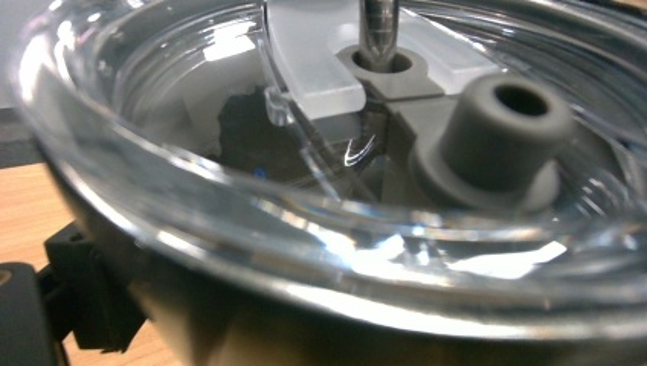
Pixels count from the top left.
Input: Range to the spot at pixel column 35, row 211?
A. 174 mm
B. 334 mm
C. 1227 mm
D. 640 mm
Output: B
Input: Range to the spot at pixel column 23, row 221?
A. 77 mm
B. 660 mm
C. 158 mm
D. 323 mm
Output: D
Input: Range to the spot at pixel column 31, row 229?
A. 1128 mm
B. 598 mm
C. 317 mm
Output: C
